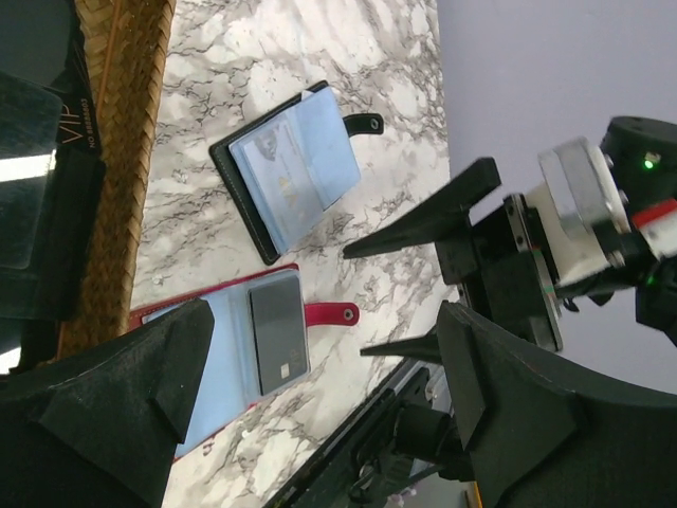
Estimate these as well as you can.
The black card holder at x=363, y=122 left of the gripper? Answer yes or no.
No
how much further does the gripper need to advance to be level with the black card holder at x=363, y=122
290 mm
